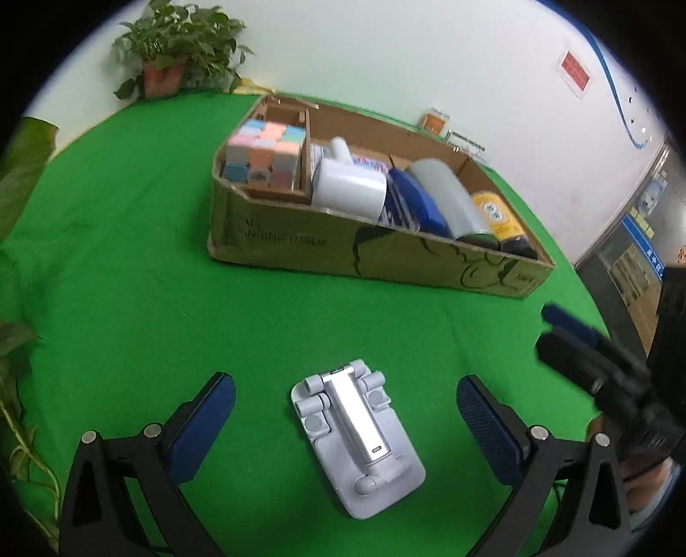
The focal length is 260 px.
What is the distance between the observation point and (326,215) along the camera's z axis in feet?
0.60

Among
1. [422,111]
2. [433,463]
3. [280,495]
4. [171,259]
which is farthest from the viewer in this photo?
[422,111]

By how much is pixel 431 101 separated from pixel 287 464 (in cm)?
104.7

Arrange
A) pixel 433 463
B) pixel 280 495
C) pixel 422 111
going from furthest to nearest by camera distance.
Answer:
pixel 422 111, pixel 433 463, pixel 280 495

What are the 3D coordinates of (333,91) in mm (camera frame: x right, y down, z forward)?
(-35, -667, 678)

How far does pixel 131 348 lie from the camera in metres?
0.15

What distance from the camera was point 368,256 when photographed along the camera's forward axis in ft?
0.73

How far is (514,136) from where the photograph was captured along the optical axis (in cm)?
81.4

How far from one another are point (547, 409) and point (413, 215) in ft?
0.92

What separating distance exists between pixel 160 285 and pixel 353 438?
19.0 cm

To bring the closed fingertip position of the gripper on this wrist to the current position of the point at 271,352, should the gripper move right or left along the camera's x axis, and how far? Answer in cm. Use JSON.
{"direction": "left", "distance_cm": 5.2}

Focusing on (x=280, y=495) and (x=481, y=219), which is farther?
(x=481, y=219)

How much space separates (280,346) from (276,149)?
14.3cm

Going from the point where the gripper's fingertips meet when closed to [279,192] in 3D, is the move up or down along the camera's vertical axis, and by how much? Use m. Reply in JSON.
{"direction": "up", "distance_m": 0.112}

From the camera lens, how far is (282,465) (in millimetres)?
140

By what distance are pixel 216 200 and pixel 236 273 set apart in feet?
0.22

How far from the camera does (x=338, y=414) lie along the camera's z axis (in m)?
0.15

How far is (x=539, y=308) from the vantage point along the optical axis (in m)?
0.33

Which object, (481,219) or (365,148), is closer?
(481,219)

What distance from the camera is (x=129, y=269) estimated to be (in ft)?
0.60

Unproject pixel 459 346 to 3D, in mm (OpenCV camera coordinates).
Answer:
(113, 50, 237)

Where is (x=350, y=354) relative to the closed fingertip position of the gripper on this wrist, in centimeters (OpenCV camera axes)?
(0.6, 1.1, 7.0)

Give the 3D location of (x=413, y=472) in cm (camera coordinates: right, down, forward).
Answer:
(4.6, 11.8, 14.4)

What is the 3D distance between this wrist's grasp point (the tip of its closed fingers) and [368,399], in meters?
0.05

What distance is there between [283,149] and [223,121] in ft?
1.30

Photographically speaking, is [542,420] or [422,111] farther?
[422,111]

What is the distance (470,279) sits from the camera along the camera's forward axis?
0.873ft
